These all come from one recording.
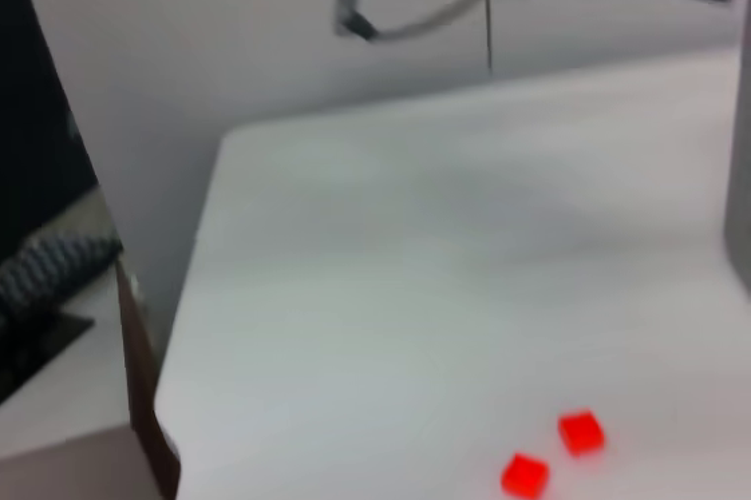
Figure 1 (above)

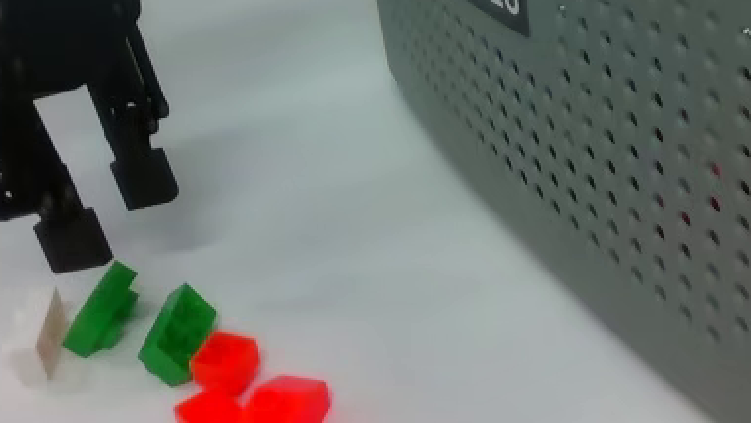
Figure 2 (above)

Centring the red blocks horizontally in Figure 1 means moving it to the left.
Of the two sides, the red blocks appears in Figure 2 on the left.
